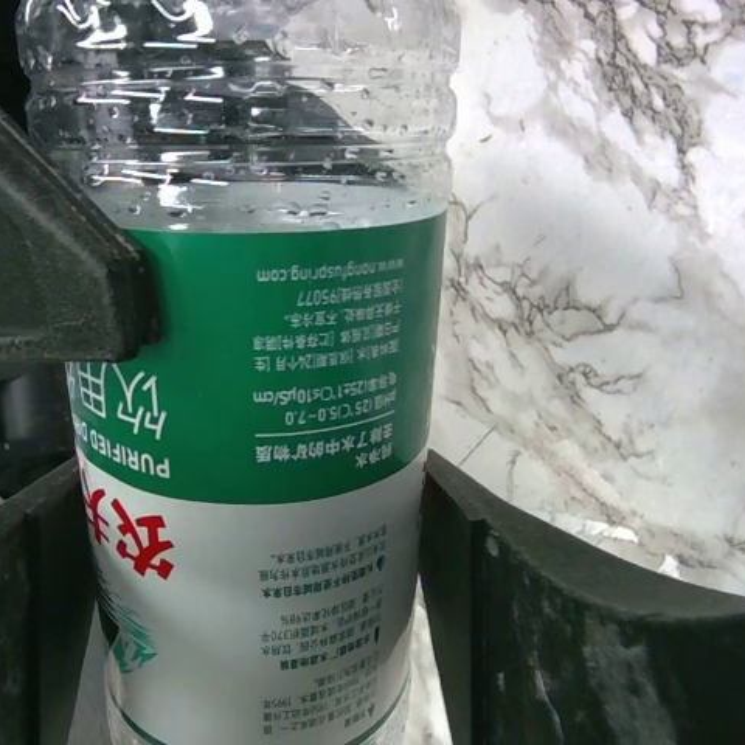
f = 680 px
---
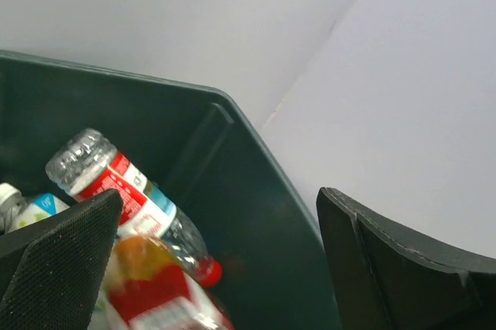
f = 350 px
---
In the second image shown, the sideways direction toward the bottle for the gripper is left.
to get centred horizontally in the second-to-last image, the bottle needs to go right.
